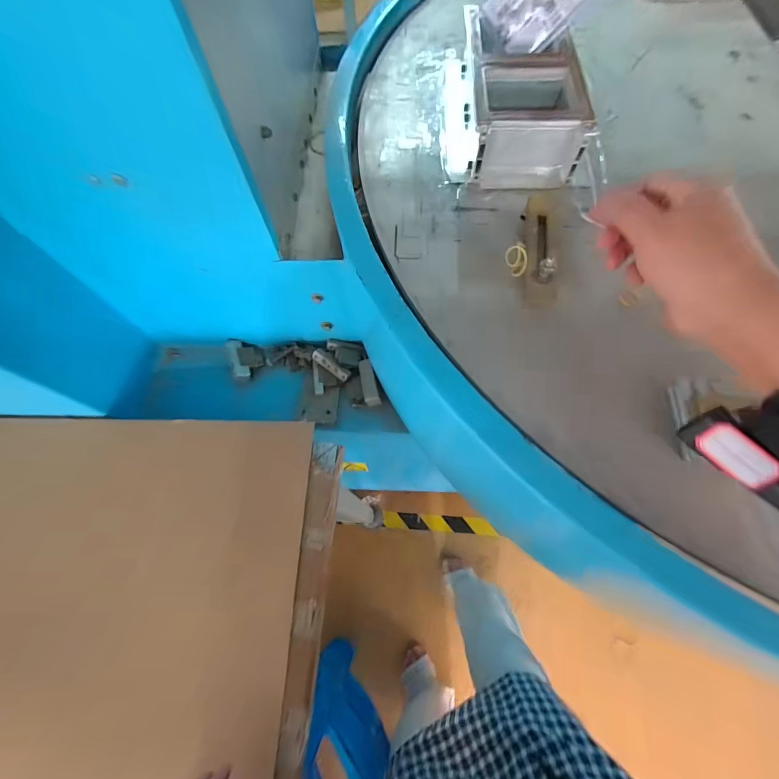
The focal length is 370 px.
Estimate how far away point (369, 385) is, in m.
0.533
